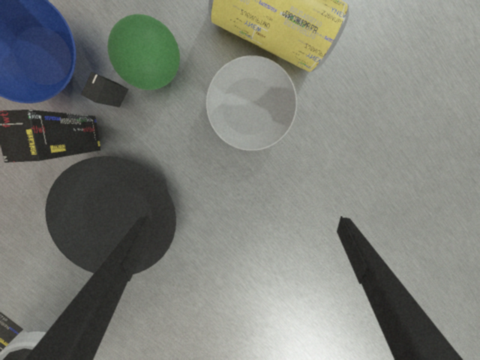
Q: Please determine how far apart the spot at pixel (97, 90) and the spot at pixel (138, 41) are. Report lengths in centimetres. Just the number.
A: 5.9
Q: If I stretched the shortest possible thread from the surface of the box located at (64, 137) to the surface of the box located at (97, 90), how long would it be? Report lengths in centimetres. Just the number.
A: 2.3
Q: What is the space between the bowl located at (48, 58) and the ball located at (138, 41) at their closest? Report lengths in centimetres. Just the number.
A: 3.0
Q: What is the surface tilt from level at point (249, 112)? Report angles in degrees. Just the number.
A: 0
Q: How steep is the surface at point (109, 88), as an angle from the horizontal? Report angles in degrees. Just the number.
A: 90
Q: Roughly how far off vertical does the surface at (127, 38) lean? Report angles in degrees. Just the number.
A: 79
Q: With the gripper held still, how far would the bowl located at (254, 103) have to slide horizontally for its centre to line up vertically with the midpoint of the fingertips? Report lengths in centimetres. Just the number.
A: 7.4
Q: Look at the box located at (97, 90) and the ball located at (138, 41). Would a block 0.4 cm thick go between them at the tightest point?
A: yes
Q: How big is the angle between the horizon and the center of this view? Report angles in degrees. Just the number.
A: 78
